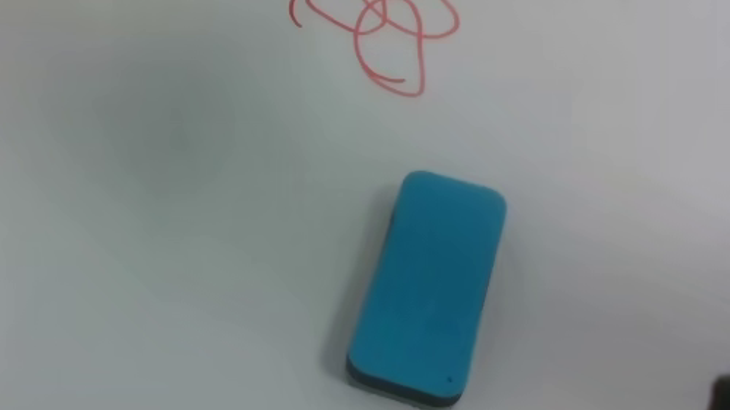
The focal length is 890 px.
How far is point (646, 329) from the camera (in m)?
0.408
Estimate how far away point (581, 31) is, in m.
0.485
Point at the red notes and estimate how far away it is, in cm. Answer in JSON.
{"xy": [378, 15], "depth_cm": 48.5}
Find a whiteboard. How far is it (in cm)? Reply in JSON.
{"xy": [89, 258], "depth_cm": 41.3}
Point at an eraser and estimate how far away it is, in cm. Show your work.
Position in the image: (427, 288)
Edges: (374, 272), (483, 306)
Apparent span = sqrt((483 - 374)^2 + (306 - 272)^2) = 114 px
Actual span: about 5.0 cm
Distance from the camera = focal length * actual span / apparent span = 890 * 5.0 / 114 = 39.0 cm
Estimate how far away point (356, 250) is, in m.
0.422
